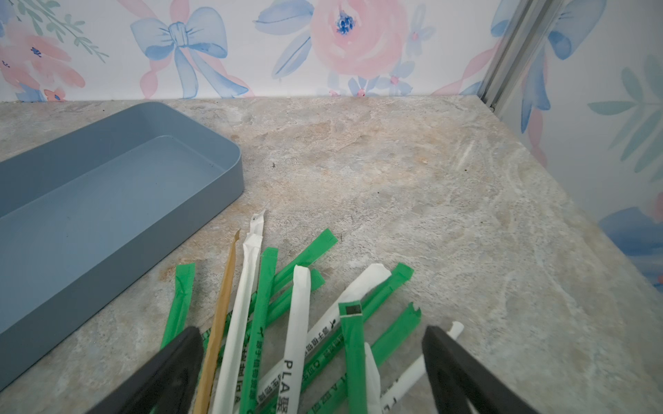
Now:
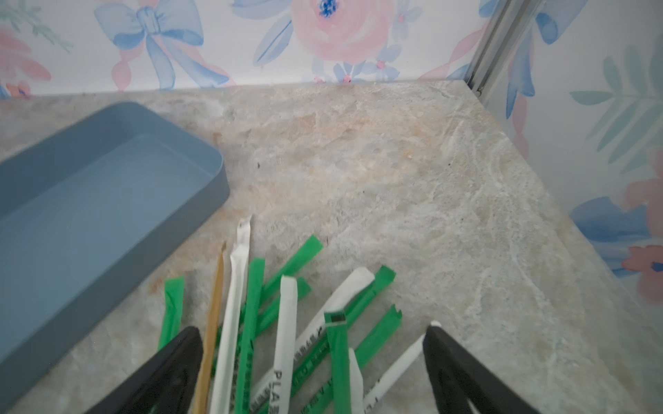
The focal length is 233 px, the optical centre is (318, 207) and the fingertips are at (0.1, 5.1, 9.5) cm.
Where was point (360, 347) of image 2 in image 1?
[376, 345]
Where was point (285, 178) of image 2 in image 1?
[299, 177]
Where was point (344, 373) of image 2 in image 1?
[360, 368]
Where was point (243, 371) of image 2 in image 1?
[252, 360]
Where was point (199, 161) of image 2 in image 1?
[216, 158]
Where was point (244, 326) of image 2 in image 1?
[255, 314]
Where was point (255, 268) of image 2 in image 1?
[267, 258]
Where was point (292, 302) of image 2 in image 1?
[305, 291]
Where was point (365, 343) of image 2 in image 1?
[380, 341]
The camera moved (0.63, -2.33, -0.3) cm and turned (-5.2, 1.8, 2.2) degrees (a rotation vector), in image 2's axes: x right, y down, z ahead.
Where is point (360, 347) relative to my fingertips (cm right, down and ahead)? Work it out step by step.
Same point in image 1: (376, 345)
Lens distortion: small
With the camera's turn undone = (376, 345) rotated by (5.2, -1.8, -2.2) degrees = (370, 315)
Parallax in y = 315 - 347 = -32 px
Pixels from centre = 315 - 207 = 108 px
Depth = (focal length * move down - pixels from centre * move ahead) / parallax = (233 * (-2.33) - 108 * (-0.3)) / (-32) = (-542.89 - (-32.4)) / (-32) = -510.49 / (-32) = 16.0 cm
Right of the camera: about 2.9 cm
Down from the camera: about 9.0 cm
From the fingertips = (right, down, depth) - fingertips = (2.9, 9.0, 16.0) - (0.1, 5.1, 9.5) = (2.8, 3.9, 6.5) cm
Between the fingers? no
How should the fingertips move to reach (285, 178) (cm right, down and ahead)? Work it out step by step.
Same point in image 1: (299, 177)
Lens distortion: small
With the camera's turn undone = (299, 177) rotated by (5.2, -1.8, -2.2) degrees = (290, 156)
Parallax in y = 156 - 178 = -22 px
Pixels from centre = 156 - 207 = -51 px
Depth = (focal length * move down - pixels from centre * move ahead) / parallax = (233 * (-2.33) - (-51) * (-0.3)) / (-22) = (-542.89 - 15.3) / (-22) = -558.19 / (-22) = 25.4 cm
Right of the camera: about -3.6 cm
Down from the camera: about -3.0 cm
From the fingertips = (right, down, depth) - fingertips = (-3.6, -3.0, 25.4) - (0.1, 5.1, 9.5) = (-3.7, -8.1, 15.9) cm
Between the fingers? no
